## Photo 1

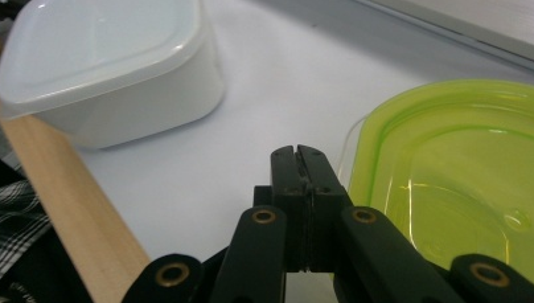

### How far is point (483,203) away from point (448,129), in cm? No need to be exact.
5 centimeters.

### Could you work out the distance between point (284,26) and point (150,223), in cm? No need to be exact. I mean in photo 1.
18 centimeters.

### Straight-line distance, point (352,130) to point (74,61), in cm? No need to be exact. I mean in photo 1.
17 centimeters.

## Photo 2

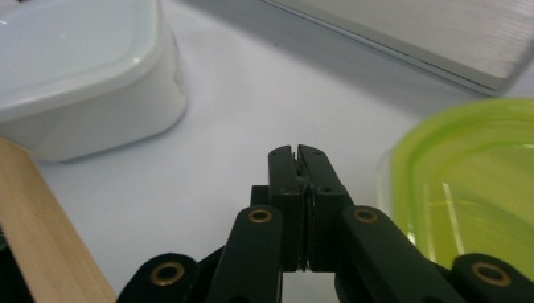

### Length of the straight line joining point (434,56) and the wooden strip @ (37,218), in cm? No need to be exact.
31 centimeters.

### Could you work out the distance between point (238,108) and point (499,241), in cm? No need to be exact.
17 centimeters.

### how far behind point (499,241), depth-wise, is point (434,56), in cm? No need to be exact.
8 centimeters.

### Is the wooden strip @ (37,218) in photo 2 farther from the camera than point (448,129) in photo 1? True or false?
True.

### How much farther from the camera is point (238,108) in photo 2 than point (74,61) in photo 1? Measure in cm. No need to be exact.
5 centimeters.

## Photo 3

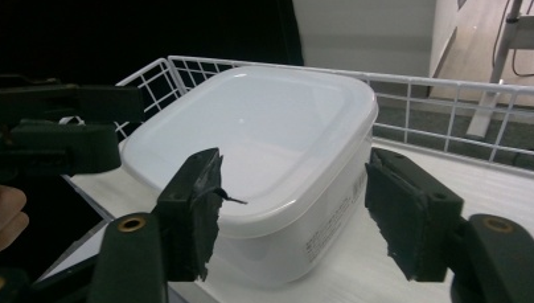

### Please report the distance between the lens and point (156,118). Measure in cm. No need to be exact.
19 centimeters.

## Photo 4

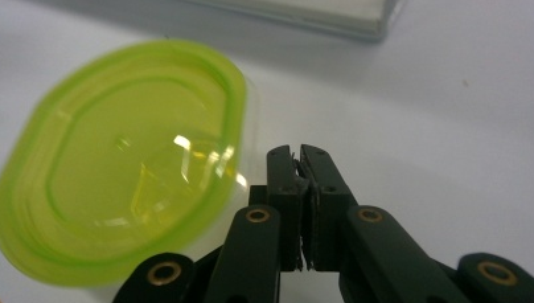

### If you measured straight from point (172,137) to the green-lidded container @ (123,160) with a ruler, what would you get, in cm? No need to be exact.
3 centimeters.

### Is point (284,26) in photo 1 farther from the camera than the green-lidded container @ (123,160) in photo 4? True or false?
True.

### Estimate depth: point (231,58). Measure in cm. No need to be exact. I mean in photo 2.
24 centimeters.

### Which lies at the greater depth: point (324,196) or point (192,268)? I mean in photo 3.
Point (324,196).

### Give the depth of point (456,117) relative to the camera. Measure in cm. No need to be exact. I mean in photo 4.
15 centimeters.

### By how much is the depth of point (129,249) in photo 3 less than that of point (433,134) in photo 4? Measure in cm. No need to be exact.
8 centimeters.

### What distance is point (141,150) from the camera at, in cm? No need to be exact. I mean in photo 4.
17 centimeters.

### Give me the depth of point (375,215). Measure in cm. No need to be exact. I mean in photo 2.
7 centimeters.

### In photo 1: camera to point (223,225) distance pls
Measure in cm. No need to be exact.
17 centimeters.

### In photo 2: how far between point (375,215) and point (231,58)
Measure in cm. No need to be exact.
21 centimeters.

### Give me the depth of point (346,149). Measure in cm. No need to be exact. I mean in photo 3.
13 centimeters.

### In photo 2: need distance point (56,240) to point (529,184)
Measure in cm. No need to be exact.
28 centimeters.

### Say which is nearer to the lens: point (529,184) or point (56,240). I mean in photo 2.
Point (529,184).

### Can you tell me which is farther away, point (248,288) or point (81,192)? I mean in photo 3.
Point (81,192).

